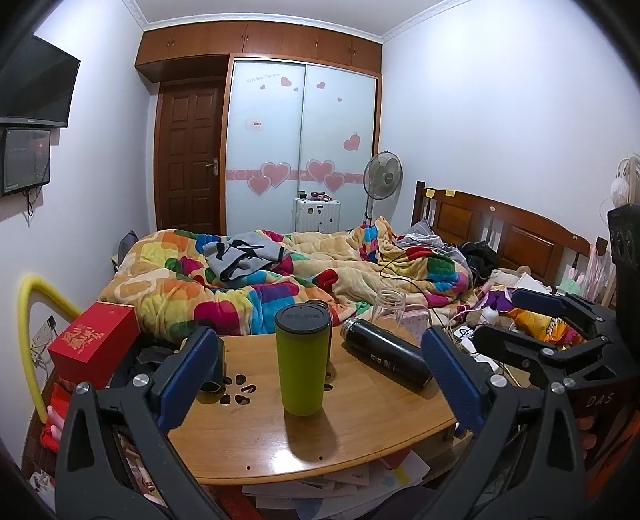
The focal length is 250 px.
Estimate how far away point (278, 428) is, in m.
0.295
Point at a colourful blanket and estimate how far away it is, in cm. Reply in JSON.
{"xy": [280, 276], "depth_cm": 88.3}
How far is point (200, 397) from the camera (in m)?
0.327
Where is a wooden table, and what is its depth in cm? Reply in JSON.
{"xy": [360, 436], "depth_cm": 28.7}
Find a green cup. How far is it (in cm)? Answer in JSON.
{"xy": [305, 360], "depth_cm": 26.7}
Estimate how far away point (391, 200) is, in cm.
223.9
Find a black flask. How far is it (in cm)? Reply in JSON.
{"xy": [386, 352], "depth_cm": 41.4}
